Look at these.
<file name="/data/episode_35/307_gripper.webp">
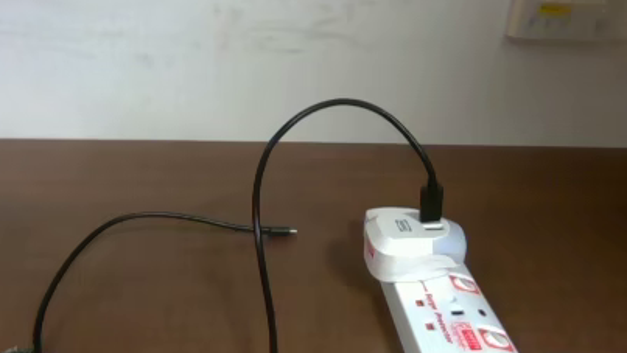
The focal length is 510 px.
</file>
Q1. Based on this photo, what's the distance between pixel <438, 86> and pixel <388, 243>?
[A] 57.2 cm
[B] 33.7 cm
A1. B

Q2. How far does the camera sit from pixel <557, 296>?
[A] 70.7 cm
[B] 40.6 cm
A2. B

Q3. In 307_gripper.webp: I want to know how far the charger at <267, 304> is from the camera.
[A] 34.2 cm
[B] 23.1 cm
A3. A

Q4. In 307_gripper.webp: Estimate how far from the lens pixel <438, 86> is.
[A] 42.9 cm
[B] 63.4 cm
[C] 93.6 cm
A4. B

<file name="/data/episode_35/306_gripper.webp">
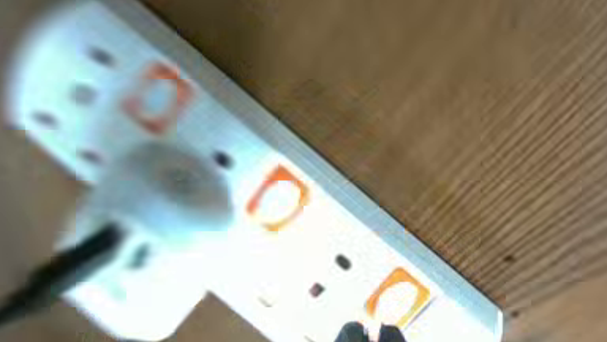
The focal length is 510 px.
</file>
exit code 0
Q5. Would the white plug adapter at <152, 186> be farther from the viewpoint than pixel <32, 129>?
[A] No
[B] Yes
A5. A

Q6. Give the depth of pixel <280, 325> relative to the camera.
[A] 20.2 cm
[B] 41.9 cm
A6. A

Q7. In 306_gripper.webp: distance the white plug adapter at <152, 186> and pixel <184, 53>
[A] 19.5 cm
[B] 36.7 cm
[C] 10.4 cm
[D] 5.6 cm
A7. D

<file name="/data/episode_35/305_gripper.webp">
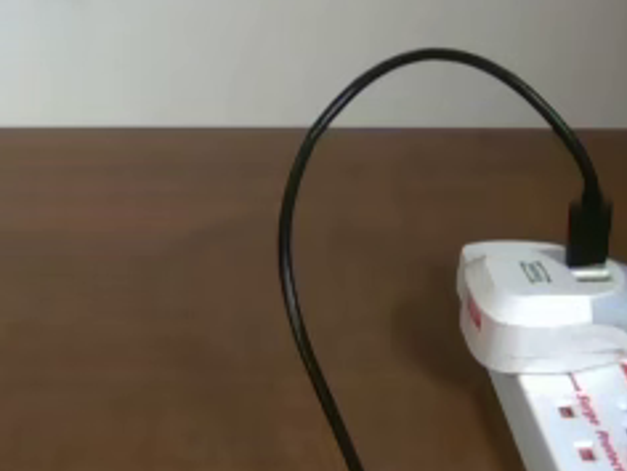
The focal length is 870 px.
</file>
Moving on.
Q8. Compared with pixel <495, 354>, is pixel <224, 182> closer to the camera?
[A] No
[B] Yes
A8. A

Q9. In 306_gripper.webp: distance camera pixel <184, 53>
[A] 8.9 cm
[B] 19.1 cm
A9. B

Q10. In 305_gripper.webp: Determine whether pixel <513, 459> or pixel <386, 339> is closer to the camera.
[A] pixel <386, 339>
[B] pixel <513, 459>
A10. B

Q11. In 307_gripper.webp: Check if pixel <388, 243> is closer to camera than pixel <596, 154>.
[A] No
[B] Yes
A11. B

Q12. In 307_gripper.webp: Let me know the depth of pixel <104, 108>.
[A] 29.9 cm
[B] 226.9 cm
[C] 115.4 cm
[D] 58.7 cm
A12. D

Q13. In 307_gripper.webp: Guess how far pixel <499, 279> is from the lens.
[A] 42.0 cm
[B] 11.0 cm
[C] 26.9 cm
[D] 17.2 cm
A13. A

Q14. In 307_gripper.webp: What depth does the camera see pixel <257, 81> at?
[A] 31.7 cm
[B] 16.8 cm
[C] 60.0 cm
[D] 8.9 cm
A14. C

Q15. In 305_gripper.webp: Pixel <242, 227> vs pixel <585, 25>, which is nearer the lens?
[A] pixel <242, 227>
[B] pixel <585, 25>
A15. A

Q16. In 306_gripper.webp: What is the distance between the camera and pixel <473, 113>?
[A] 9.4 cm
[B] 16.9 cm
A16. B

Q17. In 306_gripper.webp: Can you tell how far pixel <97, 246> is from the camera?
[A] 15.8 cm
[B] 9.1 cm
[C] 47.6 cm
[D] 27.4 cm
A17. A

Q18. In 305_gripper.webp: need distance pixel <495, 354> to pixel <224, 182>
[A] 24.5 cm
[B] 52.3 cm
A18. A

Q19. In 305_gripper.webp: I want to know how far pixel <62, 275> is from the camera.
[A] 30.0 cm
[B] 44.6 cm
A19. B

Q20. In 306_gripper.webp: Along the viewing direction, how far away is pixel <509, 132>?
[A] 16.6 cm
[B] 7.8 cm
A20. A

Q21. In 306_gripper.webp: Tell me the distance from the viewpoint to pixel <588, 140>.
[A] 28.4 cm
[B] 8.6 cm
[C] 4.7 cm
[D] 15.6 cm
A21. D

